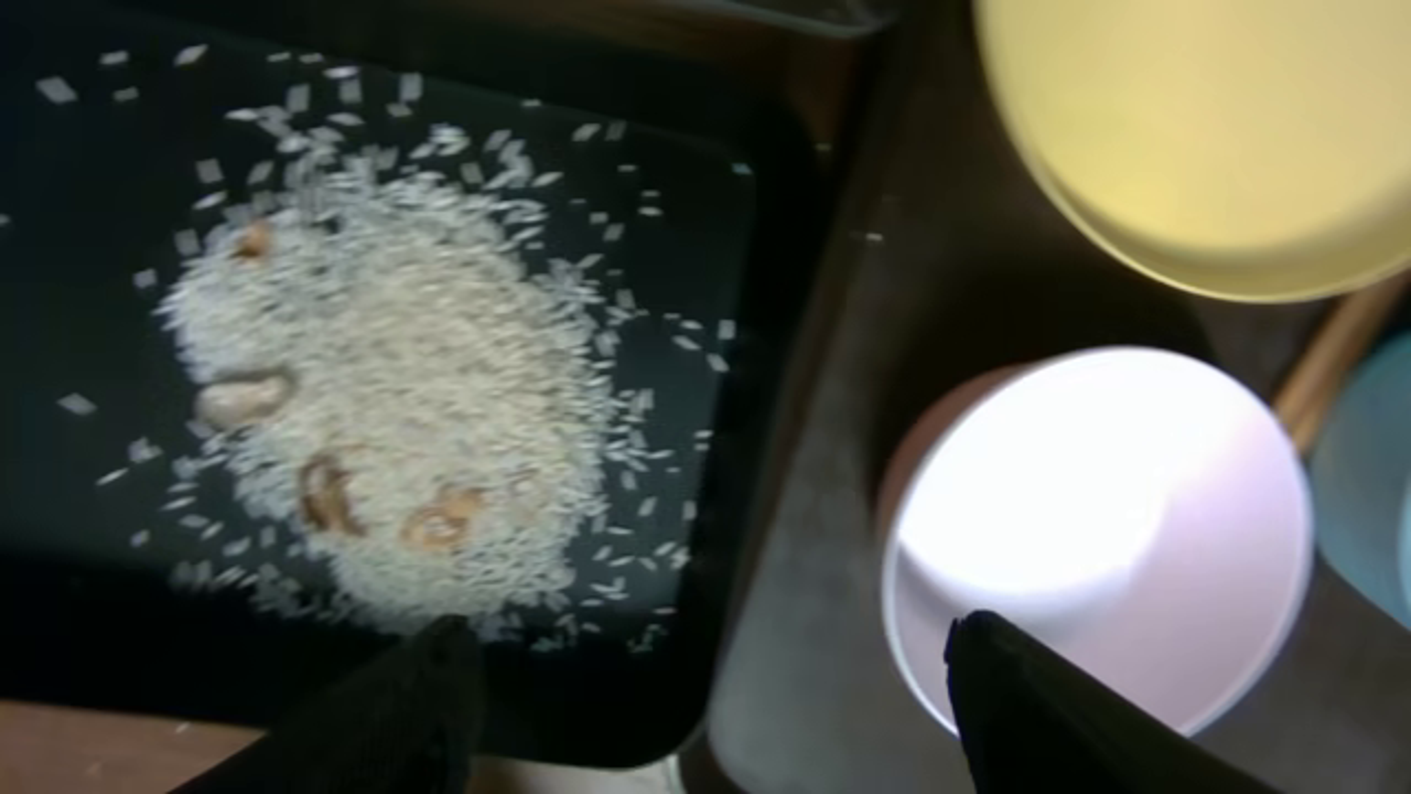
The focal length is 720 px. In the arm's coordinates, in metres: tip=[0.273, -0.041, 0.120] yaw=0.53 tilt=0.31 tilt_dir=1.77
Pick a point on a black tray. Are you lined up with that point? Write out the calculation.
Black tray: at (124, 647)
Where the gripper would land: (666, 439)
Offset right in the image ≈ -0.155 m
Offset up in the image ≈ -0.055 m
Image right, in the arm's axes = (cos(yaw), sin(yaw)) = (cos(0.53), sin(0.53)) = (0.863, 0.506)
Image up, in the arm's axes = (-sin(yaw), cos(yaw)) = (-0.506, 0.863)
Move = offset right × image right + offset up × image up = -0.155 × (0.863, 0.506) + (-0.055) × (-0.506, 0.863) = (-0.106, -0.126) m
Goal = tip + move = (0.273, -0.041) + (-0.106, -0.126) = (0.167, -0.167) m
Length of the move = √((-0.106)² + (-0.126)²) = 0.165 m
Lined up (within 0.02 m)? 0.165 ≥ 0.02, so no
